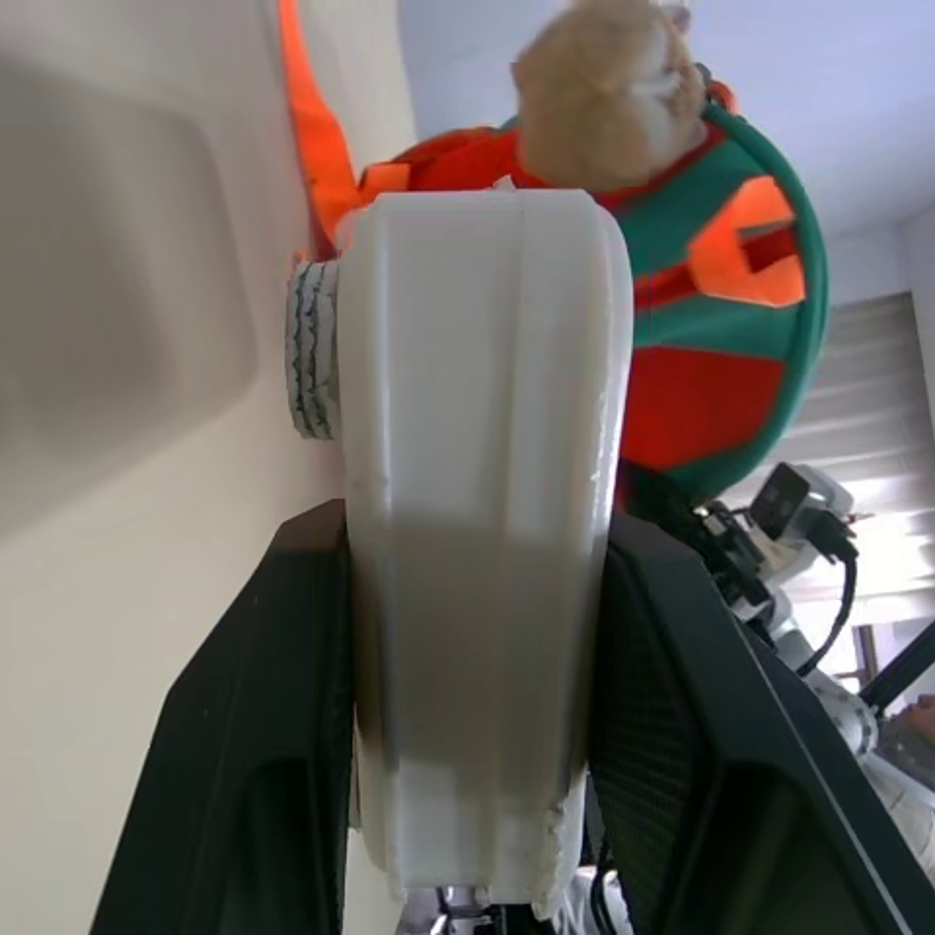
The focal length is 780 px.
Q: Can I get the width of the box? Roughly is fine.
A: ~24 millimetres.
